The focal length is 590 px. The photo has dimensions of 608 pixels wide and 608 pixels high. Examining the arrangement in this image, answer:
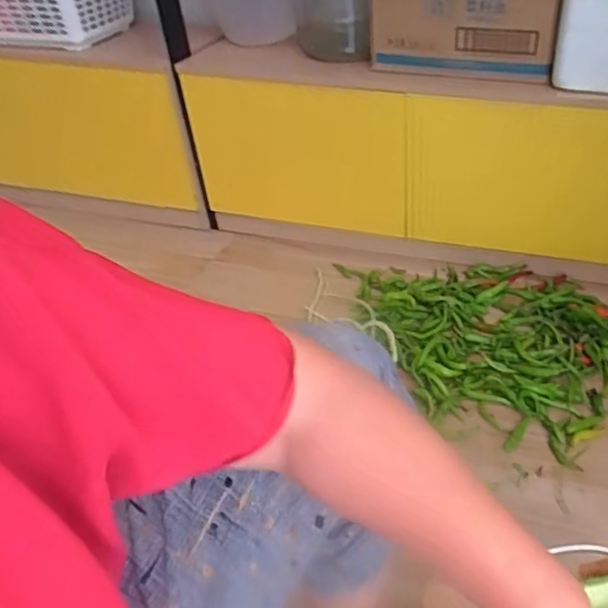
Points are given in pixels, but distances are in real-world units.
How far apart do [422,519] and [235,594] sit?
7.53 inches

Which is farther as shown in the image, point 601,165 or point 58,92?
point 58,92

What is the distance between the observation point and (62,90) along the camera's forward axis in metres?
1.465

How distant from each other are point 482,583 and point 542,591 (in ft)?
0.108

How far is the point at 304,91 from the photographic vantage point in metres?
1.247

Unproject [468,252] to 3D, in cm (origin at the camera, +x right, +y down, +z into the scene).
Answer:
(37.3, -11.3, 127.6)

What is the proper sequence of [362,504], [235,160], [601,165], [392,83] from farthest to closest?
1. [235,160]
2. [392,83]
3. [601,165]
4. [362,504]

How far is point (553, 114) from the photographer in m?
1.031

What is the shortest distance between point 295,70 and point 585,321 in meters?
0.777

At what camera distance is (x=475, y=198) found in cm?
120.9

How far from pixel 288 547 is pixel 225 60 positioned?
113.4 cm

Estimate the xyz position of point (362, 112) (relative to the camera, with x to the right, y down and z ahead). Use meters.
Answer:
(0.130, -0.386, 1.221)

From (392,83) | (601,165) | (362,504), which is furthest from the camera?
(392,83)

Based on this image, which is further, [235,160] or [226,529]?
[235,160]

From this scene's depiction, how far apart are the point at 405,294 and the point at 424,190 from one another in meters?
0.234

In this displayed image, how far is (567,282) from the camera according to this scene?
3.894ft

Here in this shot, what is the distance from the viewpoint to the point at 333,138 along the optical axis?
51.11 inches

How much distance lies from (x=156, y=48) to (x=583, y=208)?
0.937 m

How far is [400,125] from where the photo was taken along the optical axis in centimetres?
119.9

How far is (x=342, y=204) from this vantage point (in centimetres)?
136.0

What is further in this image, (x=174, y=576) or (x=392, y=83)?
(x=392, y=83)

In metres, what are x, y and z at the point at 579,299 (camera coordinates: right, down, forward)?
(0.545, -0.009, 1.083)

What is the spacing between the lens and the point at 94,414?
9.56 inches
